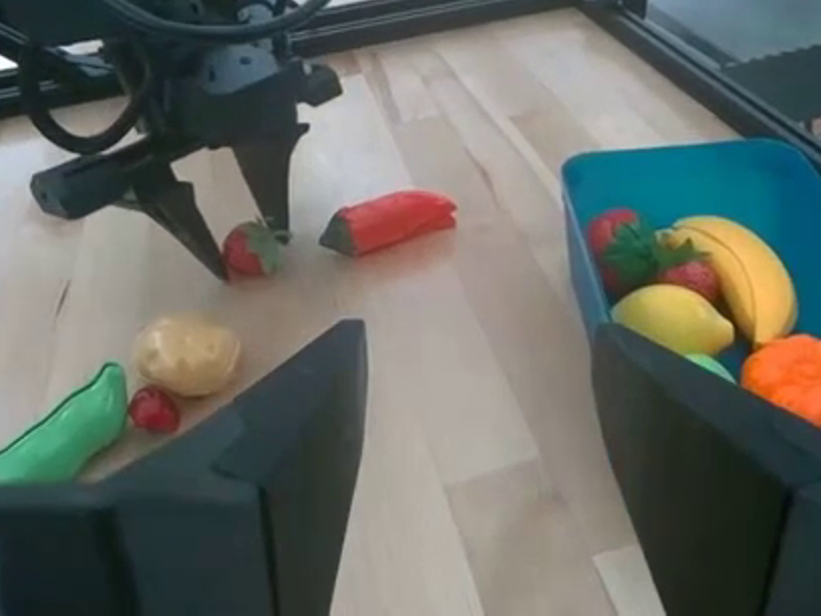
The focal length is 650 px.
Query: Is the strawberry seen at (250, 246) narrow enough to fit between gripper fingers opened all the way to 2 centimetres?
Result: No
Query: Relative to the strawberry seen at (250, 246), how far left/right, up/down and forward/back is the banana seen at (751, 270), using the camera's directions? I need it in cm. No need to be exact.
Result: 27 centimetres right; 1 centimetre down; 7 centimetres back
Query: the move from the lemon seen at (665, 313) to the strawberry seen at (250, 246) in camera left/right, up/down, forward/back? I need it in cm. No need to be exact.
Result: 22 centimetres left; 3 centimetres up; 9 centimetres forward
